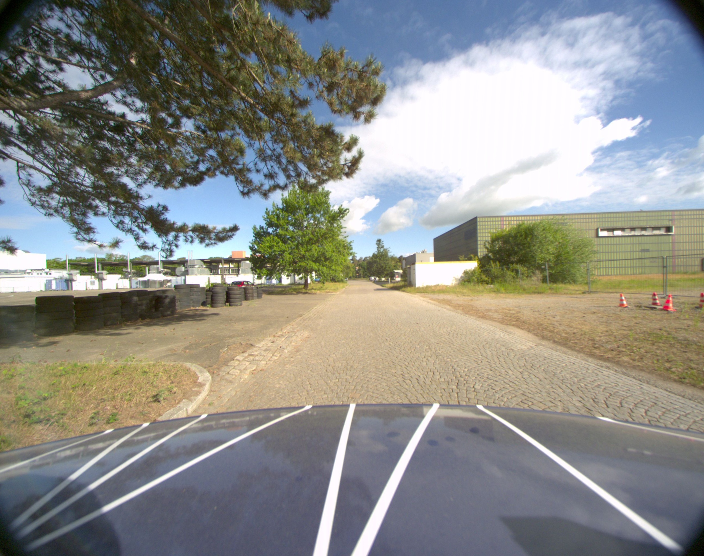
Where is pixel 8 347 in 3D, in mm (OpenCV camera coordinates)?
(-8684, 1668, 6215)

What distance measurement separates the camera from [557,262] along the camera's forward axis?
25.0 metres

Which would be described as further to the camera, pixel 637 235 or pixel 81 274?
pixel 81 274

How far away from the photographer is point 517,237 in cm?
2430

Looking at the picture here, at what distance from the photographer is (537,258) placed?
84.6 feet

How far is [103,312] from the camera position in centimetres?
858

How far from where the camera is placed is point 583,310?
936 cm

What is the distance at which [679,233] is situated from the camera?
3757 cm

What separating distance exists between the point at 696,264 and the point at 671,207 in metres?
9.41

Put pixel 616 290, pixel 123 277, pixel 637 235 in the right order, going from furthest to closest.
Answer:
pixel 123 277, pixel 637 235, pixel 616 290

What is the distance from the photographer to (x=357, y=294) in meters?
22.4

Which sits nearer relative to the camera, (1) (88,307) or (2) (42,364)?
(2) (42,364)

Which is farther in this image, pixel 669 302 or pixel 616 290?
pixel 616 290

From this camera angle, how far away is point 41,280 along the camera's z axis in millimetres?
61002

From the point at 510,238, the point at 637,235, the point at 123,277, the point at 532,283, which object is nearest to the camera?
the point at 532,283

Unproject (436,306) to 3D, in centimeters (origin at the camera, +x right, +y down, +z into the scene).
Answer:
(408, 126, 1216)

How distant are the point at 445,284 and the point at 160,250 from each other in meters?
21.3

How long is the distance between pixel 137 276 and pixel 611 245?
100125 millimetres

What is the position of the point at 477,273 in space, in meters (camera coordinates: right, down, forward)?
(12.04, -0.67, 24.03)

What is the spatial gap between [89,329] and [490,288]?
23126 mm

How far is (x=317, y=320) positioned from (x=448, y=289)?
14.7m

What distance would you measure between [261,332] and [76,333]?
598 cm

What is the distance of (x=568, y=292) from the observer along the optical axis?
15643 mm
